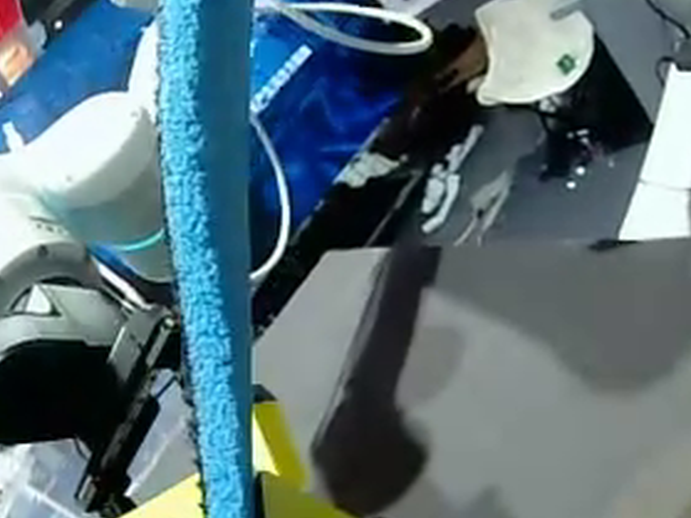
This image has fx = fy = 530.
> What distance is the surface at (28, 417) from the camera at in centimetres?
21.3 cm.
> how far away is the surface at (590, 204) from the camera in this shot
Use centimetres.
174.2 cm.
> Depth of the surface at (499, 368) minus depth of the surface at (226, 254) in centimetres?
39.2 cm.
> Let me check the distance from the surface at (226, 254) to the surface at (28, 417). Use centimetres.
22.2 cm.
> Depth check: which is nearer the camera, the surface at (397, 254) or the surface at (40, 192)?
The surface at (40, 192).
